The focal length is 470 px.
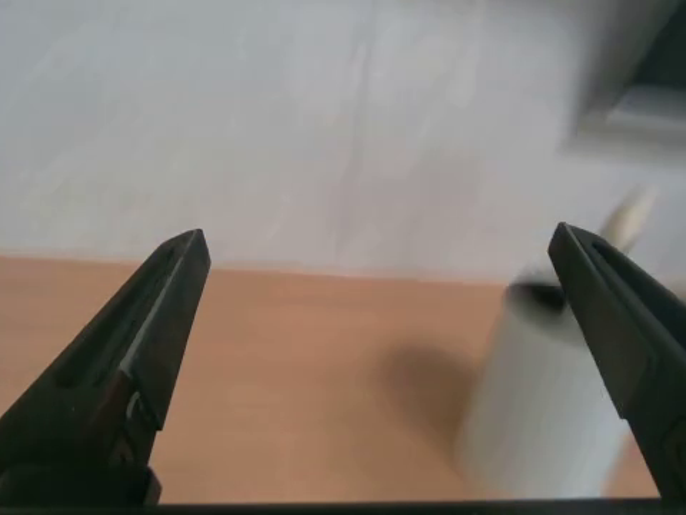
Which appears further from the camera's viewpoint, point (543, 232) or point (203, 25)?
point (543, 232)

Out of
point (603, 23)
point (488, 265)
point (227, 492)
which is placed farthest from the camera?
point (488, 265)

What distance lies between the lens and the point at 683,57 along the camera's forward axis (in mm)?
769

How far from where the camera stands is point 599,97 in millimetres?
898

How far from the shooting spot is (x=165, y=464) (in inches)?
17.74

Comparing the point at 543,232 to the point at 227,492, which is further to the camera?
the point at 543,232

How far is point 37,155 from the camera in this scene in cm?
78.3

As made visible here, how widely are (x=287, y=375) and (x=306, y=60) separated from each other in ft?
1.697

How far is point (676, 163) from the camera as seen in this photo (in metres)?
0.997

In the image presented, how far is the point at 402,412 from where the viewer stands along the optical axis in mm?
561

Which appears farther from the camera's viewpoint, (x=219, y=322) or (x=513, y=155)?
(x=513, y=155)

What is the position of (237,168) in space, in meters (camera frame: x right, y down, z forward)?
(-0.190, -0.162, 0.848)

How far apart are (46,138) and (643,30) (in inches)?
42.69

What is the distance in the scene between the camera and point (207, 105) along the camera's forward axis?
79.1cm

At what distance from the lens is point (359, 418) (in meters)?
0.542

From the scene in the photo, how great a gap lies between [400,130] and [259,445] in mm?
606

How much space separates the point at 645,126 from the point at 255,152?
79.1cm

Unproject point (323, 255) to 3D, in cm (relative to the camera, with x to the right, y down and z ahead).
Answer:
(-3.8, -0.5, 94.4)

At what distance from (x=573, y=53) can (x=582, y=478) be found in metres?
0.749

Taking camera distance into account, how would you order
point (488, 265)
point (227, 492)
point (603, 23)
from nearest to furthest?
point (227, 492) < point (603, 23) < point (488, 265)

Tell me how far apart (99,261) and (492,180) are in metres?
0.753

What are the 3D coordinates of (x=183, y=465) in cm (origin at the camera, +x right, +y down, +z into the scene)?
(-15.6, 20.4, 45.4)

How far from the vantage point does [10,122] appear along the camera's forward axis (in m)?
0.755
